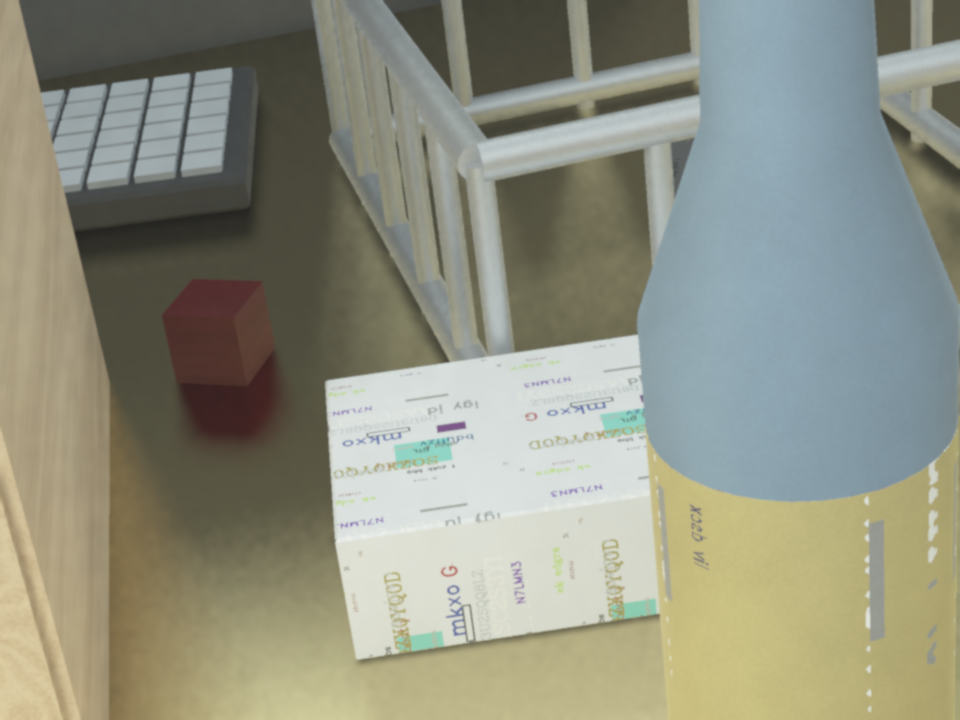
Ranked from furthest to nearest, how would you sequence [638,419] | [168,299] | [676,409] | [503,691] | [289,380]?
[168,299] > [289,380] > [638,419] > [503,691] > [676,409]

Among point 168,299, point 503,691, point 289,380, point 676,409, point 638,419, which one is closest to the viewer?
point 676,409

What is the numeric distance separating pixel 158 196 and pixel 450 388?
0.255 metres

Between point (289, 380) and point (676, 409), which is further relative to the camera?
point (289, 380)

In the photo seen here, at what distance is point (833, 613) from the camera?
35.9 centimetres

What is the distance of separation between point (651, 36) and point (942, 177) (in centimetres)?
20.7

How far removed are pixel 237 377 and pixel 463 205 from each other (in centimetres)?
14.6

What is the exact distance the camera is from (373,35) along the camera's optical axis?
0.633 meters

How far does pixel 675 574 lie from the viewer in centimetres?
37.5

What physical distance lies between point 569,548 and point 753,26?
20.6 cm

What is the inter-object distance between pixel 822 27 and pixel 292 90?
1.906 ft

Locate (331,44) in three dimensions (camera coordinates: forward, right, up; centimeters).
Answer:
(77.6, -6.0, 12.8)

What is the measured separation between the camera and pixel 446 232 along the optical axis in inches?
23.65

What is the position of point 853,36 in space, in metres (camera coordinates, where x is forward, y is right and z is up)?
(0.322, 0.063, 0.054)

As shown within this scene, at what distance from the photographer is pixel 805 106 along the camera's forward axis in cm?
32.4

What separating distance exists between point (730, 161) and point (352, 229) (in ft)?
1.370

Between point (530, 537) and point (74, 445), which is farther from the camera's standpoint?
point (74, 445)

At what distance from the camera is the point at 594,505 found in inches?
19.30

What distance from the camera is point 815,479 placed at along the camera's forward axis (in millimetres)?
344

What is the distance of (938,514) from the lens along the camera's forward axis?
14.20 inches

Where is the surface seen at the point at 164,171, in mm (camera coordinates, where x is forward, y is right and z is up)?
(767, -126, 76)

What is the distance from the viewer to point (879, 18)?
87.5 centimetres
